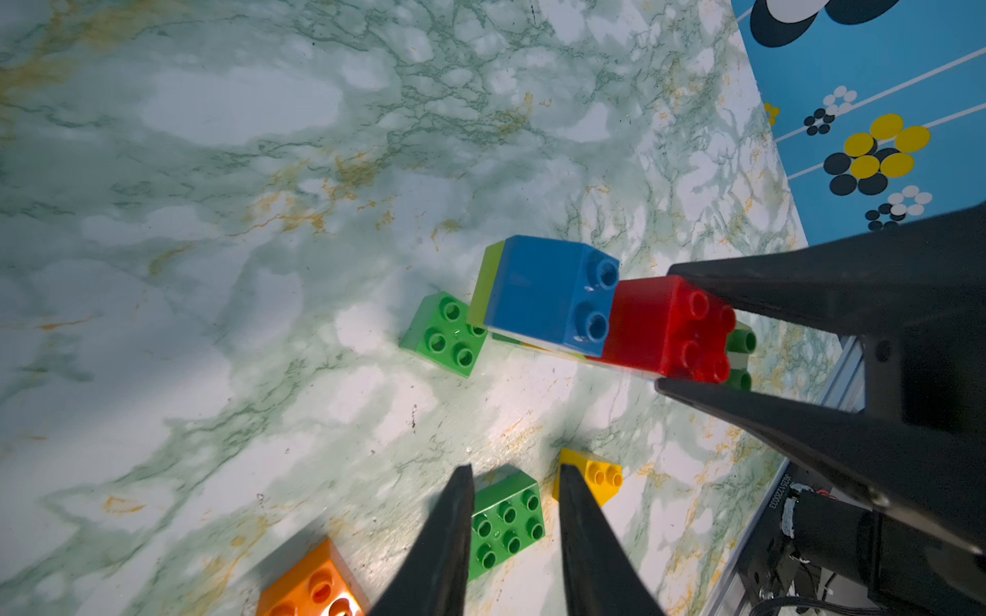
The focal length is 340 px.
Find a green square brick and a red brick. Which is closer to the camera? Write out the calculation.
Green square brick: at (446, 333), depth ≈ 17.4 cm
Red brick: at (657, 326), depth ≈ 11.7 cm
Compare the depths: 11.7 < 17.4
Answer: red brick
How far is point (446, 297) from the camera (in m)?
0.176
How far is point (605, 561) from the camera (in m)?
0.062
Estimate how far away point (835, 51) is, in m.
0.425
